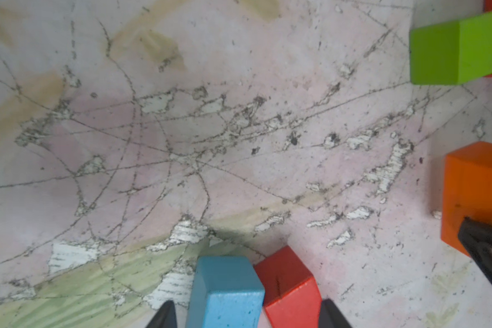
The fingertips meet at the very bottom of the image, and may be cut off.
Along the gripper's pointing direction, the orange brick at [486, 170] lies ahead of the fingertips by 69 mm.
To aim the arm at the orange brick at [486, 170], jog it 127 mm to the right and 15 mm up.
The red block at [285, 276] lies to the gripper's right.
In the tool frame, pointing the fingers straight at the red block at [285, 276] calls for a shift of 19 mm to the right and 30 mm down.
